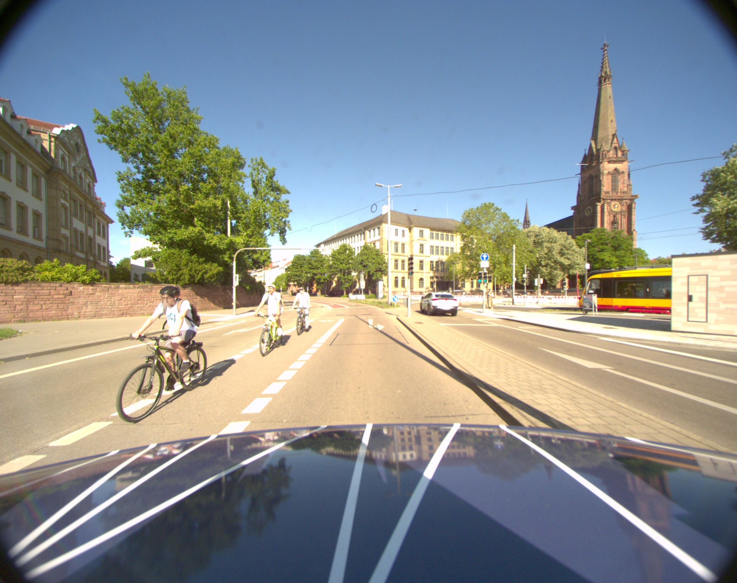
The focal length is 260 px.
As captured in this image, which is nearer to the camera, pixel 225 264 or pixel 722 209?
pixel 225 264

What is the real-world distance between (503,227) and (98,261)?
73.3 m

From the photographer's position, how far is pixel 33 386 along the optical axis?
5.23 metres

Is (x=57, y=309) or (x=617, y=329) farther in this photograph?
(x=57, y=309)

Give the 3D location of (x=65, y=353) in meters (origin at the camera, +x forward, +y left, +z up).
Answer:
(8.00, 9.42, -1.84)

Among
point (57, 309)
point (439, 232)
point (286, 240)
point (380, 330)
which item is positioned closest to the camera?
point (380, 330)

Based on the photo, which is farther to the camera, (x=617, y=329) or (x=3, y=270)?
(x=3, y=270)

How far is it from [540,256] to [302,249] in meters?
57.4

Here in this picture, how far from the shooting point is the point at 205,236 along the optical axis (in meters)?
20.0

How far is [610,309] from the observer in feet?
64.7

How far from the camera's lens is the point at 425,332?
9.69 meters

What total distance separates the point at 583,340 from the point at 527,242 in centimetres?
4889

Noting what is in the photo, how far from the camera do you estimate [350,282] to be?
2748 inches

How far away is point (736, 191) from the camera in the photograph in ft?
107

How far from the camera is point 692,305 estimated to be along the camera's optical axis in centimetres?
929

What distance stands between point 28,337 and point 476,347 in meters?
16.6

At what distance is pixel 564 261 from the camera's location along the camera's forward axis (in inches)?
2067

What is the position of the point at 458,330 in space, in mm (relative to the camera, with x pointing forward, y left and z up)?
(11065, -3784, -1542)

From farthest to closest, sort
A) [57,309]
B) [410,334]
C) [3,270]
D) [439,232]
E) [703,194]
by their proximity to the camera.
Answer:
[439,232]
[703,194]
[57,309]
[3,270]
[410,334]

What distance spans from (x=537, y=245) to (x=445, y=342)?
66205 millimetres

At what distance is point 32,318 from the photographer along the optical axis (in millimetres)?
13964

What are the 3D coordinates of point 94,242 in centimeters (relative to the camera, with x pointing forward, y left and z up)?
(4006, 4266, 796)

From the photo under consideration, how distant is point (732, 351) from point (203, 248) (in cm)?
2764
